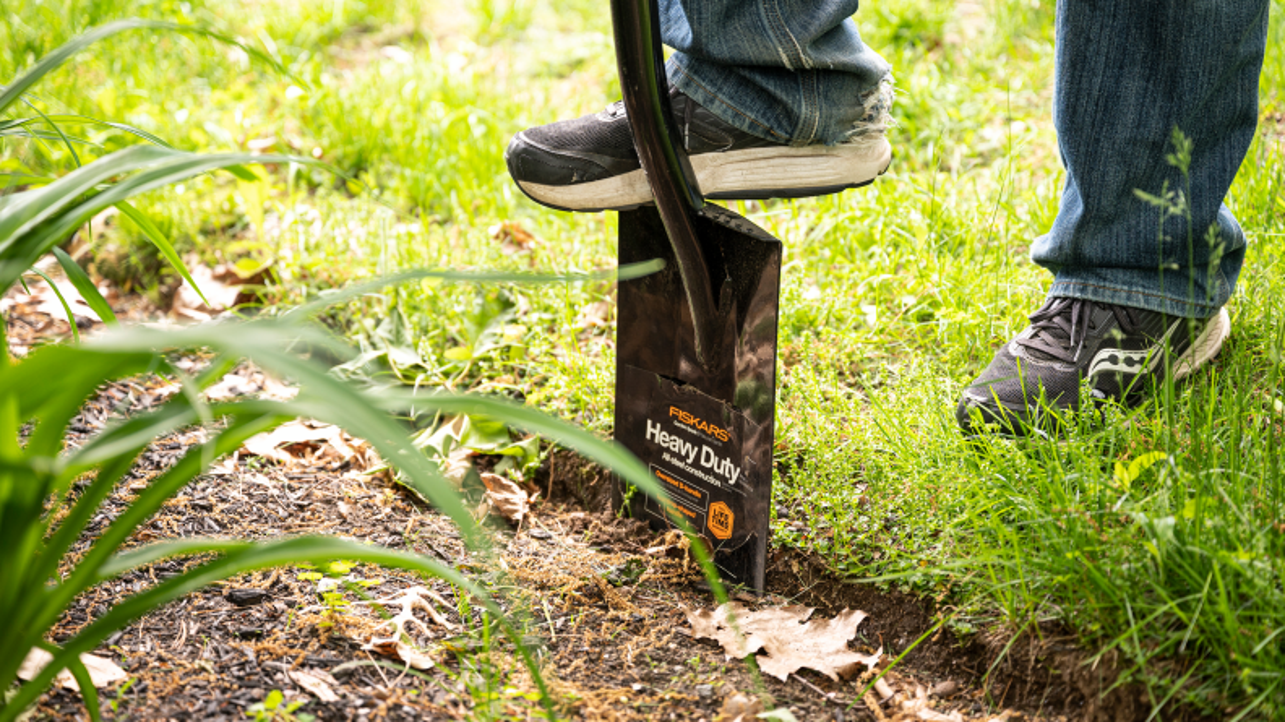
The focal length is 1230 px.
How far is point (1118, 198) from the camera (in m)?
0.900
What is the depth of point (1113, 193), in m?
0.896
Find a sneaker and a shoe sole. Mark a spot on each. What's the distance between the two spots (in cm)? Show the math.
Sneaker: at (709, 146), depth ≈ 91.8 cm
Shoe sole: at (735, 177), depth ≈ 92.4 cm
Gap across the image ≈ 3.0 cm
Depth gap = 92.4 − 91.8 = 0.6 cm
Distance = √(gap across the image² + depth gap²) = √(3.0² + 0.6²) = 3.1 cm
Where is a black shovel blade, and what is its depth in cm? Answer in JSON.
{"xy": [700, 396], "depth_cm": 92.2}
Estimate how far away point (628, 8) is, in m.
0.804
